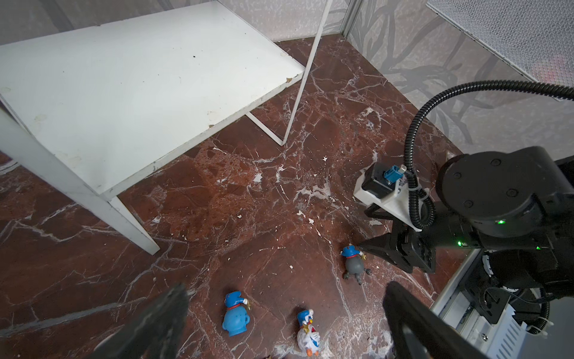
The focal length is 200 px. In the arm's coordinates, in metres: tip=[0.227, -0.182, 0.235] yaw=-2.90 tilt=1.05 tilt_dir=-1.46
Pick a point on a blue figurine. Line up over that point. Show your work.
Blue figurine: pixel (236, 319)
Where the gripper would land: (247, 309)
Gap right in the picture: about -0.014 m
Gap up in the picture: about -0.011 m
Picture right, in the arm's axes = (cos(yaw), sin(yaw)) = (cos(-2.90), sin(-2.90)) = (-0.971, -0.239)
Picture up, in the arm's axes = (-sin(yaw), cos(yaw)) = (0.239, -0.971)
Move = gap right * picture right + gap up * picture up = -0.014 * (-0.971, -0.239) + (-0.011) * (0.239, -0.971) = (0.011, 0.014) m
Goal = tip + move = (0.227, -0.182) + (0.011, 0.014) = (0.238, -0.168) m
Distance to move = sqrt(0.011^2 + 0.014^2) = 0.018 m
Lined up before moving (within 0.02 m)? 0.018 < 0.02, so yes
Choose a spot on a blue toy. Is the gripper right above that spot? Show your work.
Blue toy: pixel (308, 335)
Where the gripper would land: (247, 309)
Gap right in the picture: about 0.079 m
Gap up in the picture: about -0.028 m
Picture right, in the arm's axes = (cos(yaw), sin(yaw)) = (cos(-2.90), sin(-2.90)) = (-0.971, -0.239)
Picture up, in the arm's axes = (-sin(yaw), cos(yaw)) = (0.239, -0.971)
Move = gap right * picture right + gap up * picture up = 0.079 * (-0.971, -0.239) + (-0.028) * (0.239, -0.971) = (-0.083, 0.008) m
Goal = tip + move = (0.227, -0.182) + (-0.083, 0.008) = (0.144, -0.174) m
Distance to move = sqrt((-0.083)^2 + 0.008^2) = 0.083 m
Lined up (within 0.02 m)? 0.083 >= 0.02, so no
